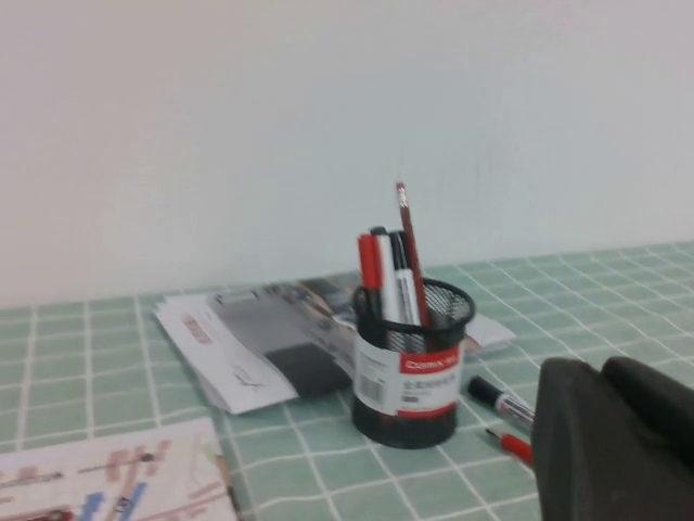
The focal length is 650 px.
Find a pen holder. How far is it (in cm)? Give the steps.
Location: (408, 366)
Edges: (355, 363), (461, 363)
Size in pixels = 461 - 355 = 106 px
Actual size ~ 8.0 cm
Distance = focal length * actual size / size in pixels = 650 * 8.0 / 106 = 49.1 cm
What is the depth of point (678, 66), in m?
0.88
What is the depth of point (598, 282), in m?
0.85
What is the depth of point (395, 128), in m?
0.77
